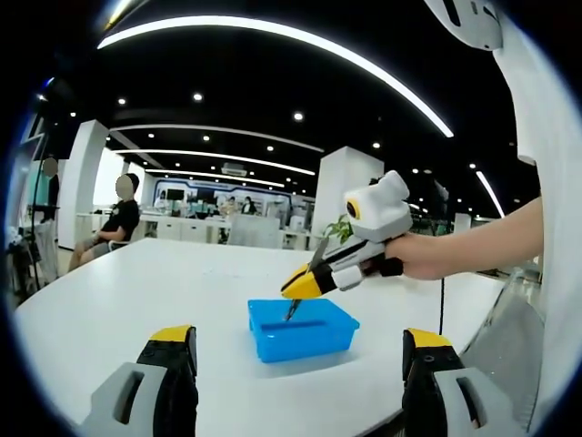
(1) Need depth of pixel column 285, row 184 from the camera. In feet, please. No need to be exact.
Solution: about 16 feet
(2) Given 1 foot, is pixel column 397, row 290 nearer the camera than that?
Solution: no
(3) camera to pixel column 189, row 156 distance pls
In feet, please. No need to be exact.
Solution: about 14 feet
